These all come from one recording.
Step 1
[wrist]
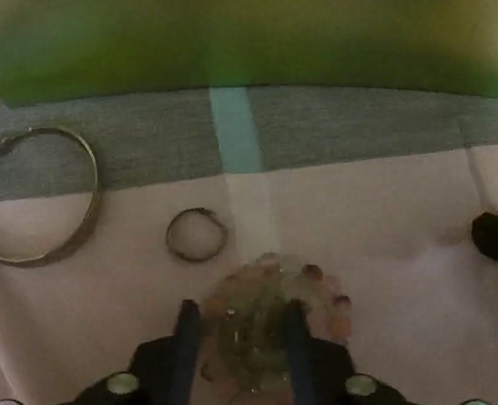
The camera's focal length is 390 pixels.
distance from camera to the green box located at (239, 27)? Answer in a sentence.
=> From the viewpoint of this photo, the green box located at (239, 27) is 126 millimeters away.
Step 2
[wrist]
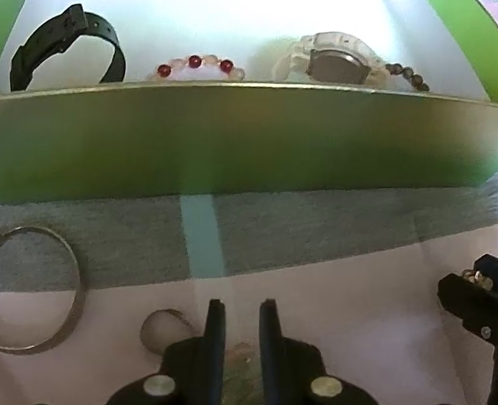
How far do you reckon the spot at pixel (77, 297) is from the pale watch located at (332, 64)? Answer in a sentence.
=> The spot at pixel (77, 297) and the pale watch located at (332, 64) sit about 171 millimeters from each other.
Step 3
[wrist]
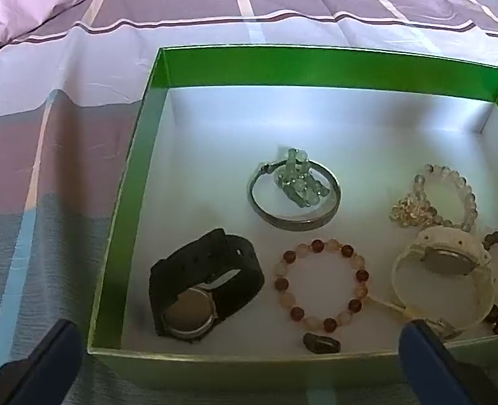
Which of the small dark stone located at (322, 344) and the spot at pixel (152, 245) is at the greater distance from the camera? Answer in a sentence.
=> Between the small dark stone located at (322, 344) and the spot at pixel (152, 245), the greater distance from the camera belongs to the spot at pixel (152, 245).
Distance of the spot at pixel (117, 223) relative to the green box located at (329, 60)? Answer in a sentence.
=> The real-world distance between the green box located at (329, 60) and the spot at pixel (117, 223) is approximately 181 millimeters.
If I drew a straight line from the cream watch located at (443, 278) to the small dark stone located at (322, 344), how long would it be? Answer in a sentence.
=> In the real scene, the cream watch located at (443, 278) and the small dark stone located at (322, 344) are separated by 91 millimeters, point to point.
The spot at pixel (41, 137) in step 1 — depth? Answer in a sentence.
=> The picture puts the spot at pixel (41, 137) in step 1 at a depth of 142 millimeters.
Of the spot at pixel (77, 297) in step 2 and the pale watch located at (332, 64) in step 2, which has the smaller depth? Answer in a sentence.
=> Between the spot at pixel (77, 297) in step 2 and the pale watch located at (332, 64) in step 2, the lens is nearest to the spot at pixel (77, 297) in step 2.
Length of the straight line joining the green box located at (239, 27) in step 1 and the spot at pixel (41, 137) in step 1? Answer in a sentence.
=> Going straight from the green box located at (239, 27) in step 1 to the spot at pixel (41, 137) in step 1 covers 89 millimeters.
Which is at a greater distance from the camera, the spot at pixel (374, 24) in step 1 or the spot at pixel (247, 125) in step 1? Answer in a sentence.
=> Comparing the spot at pixel (247, 125) in step 1 and the spot at pixel (374, 24) in step 1, the more distant object is the spot at pixel (247, 125) in step 1.
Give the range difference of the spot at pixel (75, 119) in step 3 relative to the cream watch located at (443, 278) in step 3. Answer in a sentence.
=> Seen from the camera, the spot at pixel (75, 119) in step 3 lies further off than the cream watch located at (443, 278) in step 3 by about 90 millimeters.
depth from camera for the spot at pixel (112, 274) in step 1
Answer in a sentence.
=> From where the picture was taken, the spot at pixel (112, 274) in step 1 is about 129 millimeters away.
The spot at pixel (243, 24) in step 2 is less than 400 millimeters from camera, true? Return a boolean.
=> True
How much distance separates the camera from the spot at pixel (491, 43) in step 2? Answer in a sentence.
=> The distance from the camera to the spot at pixel (491, 43) in step 2 is 189 millimeters.
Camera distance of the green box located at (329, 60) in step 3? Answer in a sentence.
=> Measured from the camera, the green box located at (329, 60) in step 3 is 257 millimeters away.
